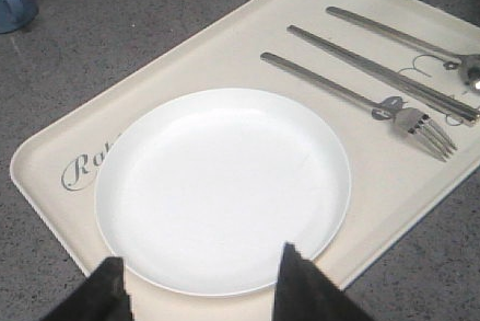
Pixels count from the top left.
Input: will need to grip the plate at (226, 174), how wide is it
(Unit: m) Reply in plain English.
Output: 0.182 m
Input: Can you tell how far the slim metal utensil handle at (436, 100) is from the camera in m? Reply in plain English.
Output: 0.424 m.
